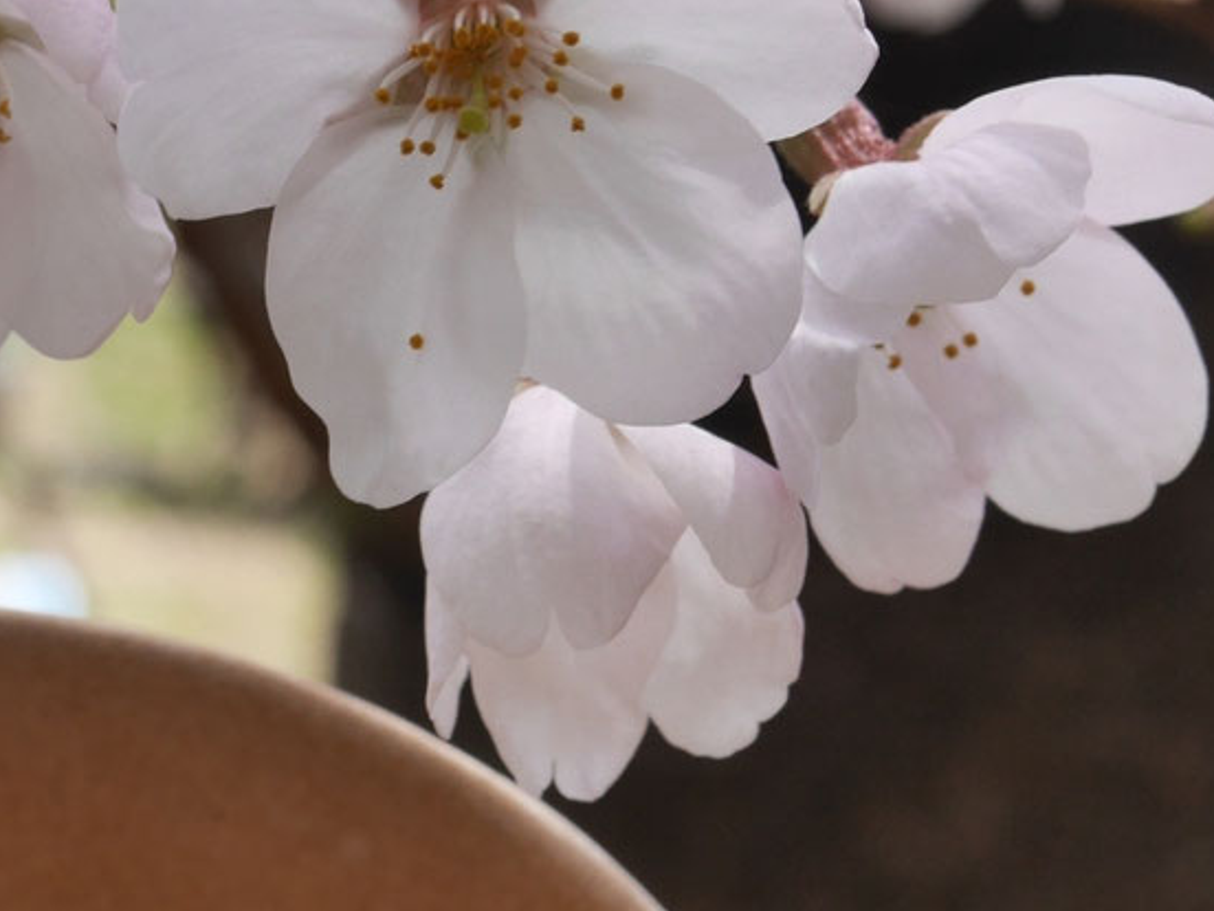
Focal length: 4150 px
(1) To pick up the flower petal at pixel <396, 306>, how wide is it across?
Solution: 0.011m
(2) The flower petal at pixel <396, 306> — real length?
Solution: 0.018m
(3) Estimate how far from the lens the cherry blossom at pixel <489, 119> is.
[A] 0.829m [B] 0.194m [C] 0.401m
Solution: B
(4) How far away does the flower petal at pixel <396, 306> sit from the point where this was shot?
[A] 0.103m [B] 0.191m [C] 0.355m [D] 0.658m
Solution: B
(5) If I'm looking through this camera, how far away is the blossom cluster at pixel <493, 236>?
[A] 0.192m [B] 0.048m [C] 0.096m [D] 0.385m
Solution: A
